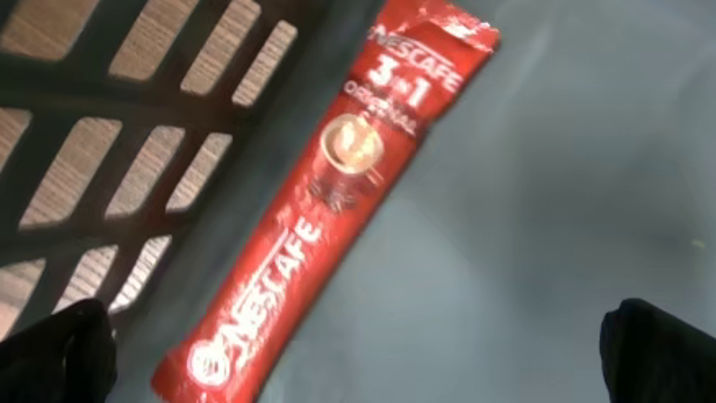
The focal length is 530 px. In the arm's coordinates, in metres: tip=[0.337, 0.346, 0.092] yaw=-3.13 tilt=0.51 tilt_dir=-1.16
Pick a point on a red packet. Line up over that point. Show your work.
Red packet: pixel (431, 45)
Spot straight below the gripper: (410, 251)
Error right in the image ≈ 0.007 m
Error up in the image ≈ 0.062 m
Image right, in the arm's axes = (cos(yaw), sin(yaw)) = (cos(-3.13), sin(-3.13)) = (-1.000, -0.012)
Image up, in the arm's axes = (-sin(yaw), cos(yaw)) = (0.012, -1.000)
Move = error right × image right + error up × image up = 0.007 × (-1.000, -0.012) + 0.062 × (0.012, -1.000) = (-0.006, -0.062) m
New position = tip + move = (0.337, 0.346) + (-0.006, -0.062) = (0.331, 0.284) m
Length of the move = √((-0.006)² + (-0.062)²) = 0.062 m
Lined up before the move (within 0.02 m)? 0.062 ≥ 0.02, so no
